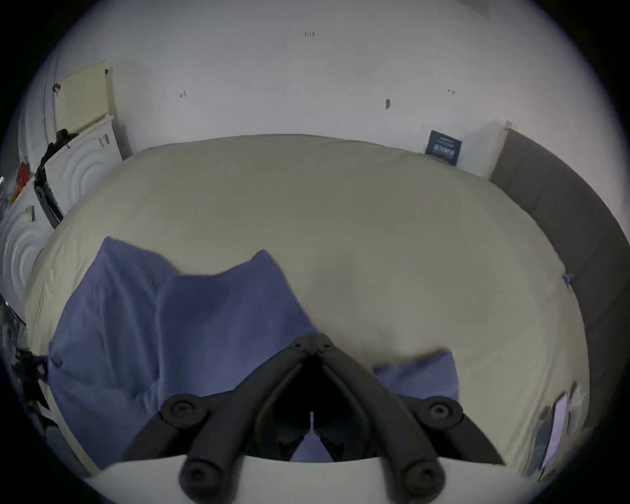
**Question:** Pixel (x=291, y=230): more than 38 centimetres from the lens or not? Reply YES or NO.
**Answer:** NO.

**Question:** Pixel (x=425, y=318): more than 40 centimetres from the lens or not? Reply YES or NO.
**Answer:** NO.

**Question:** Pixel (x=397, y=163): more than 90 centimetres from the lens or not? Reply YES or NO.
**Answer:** NO.

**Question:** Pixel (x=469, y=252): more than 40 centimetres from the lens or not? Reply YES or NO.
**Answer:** NO.

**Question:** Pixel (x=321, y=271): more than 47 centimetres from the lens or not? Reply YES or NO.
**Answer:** NO.

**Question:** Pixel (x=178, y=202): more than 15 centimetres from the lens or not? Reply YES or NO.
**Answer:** YES.

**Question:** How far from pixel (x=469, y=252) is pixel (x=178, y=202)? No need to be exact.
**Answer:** 51 centimetres.

